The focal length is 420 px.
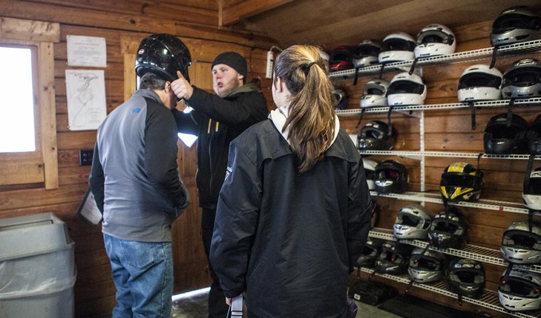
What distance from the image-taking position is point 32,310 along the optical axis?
7.90 feet

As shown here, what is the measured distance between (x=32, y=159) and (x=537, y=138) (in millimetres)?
3549

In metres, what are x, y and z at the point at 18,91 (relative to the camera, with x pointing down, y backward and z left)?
(-0.49, -3.03, 1.84)

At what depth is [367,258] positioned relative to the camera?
3.79 m

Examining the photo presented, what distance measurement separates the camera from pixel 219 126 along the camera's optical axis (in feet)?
8.84

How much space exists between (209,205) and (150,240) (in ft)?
2.17

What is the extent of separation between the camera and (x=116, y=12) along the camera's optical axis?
339cm

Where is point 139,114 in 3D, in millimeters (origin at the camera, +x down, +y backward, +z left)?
(-213, -1984, 628)

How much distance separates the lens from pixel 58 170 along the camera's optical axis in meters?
3.18

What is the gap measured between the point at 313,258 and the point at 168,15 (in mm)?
2942

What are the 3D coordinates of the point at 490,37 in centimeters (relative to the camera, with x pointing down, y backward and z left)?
(-86, -296, -157)

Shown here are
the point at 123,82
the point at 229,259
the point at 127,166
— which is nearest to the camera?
the point at 229,259

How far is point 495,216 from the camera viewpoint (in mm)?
3340

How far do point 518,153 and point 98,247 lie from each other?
3240 mm

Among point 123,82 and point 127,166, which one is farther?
point 123,82

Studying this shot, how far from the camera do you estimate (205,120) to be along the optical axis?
2.78m

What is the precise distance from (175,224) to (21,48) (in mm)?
1843

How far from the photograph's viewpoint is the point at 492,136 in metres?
3.03

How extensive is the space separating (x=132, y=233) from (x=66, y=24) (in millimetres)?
2011

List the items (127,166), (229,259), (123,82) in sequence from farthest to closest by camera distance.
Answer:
(123,82) > (127,166) > (229,259)

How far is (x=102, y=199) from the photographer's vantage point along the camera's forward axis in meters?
2.30

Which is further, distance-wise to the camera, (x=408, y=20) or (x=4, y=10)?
(x=408, y=20)
